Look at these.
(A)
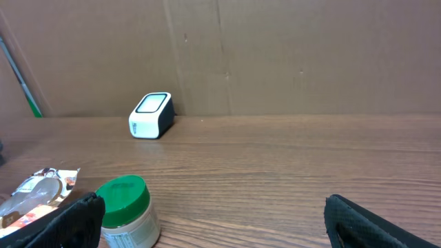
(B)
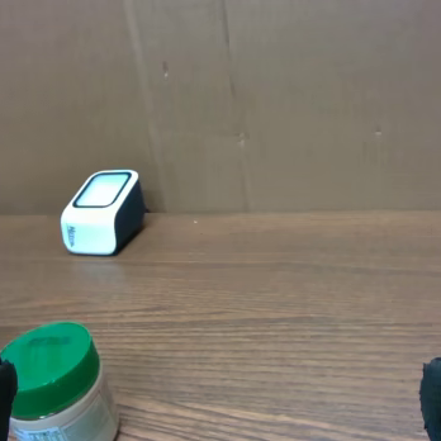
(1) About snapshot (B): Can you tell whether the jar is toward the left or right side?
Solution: left
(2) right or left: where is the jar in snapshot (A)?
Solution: left
